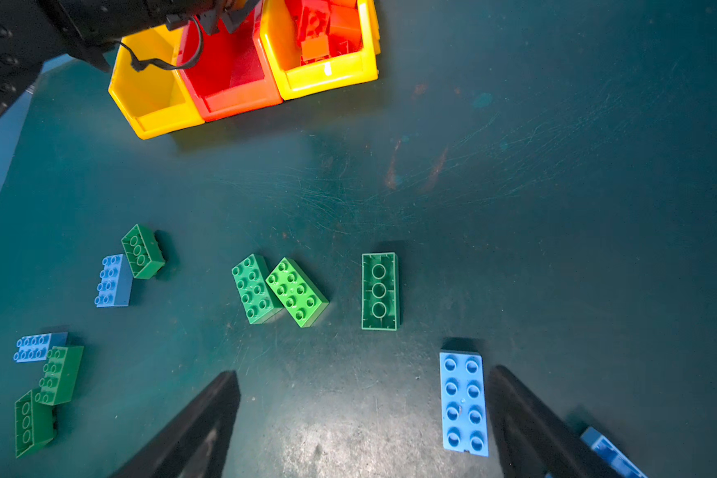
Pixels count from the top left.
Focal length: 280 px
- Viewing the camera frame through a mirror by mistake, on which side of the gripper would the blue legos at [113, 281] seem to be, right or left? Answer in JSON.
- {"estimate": "right"}
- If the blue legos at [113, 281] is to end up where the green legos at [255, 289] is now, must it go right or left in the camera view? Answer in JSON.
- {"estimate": "right"}
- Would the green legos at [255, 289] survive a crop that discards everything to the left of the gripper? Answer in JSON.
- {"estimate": "no"}
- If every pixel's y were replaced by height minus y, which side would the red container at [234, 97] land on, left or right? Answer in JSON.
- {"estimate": "left"}
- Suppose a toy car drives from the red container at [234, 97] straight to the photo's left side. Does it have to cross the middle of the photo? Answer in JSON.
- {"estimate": "no"}
